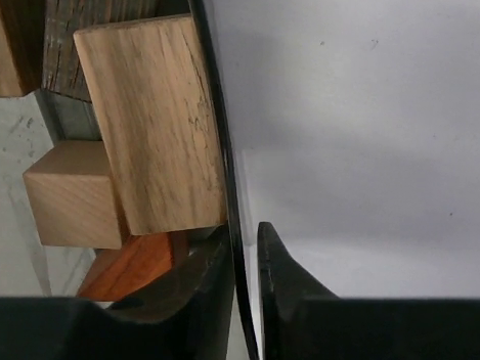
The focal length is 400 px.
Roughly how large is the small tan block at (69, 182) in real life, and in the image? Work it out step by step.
Real size ≈ 3.8 cm
Opposite edges: (58, 144), (87, 246)
Apparent size = √((87 − 58)² + (246 − 144)²) = 106 px
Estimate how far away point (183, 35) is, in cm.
10.1
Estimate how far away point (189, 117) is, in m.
0.111
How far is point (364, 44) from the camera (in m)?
0.139
